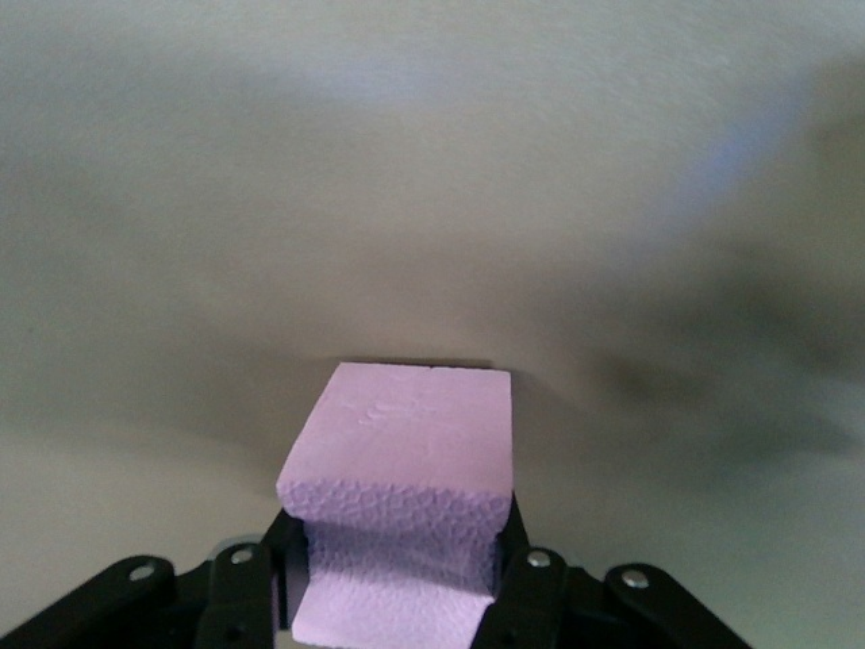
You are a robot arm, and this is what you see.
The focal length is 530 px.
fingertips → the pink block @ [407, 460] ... 4 cm.
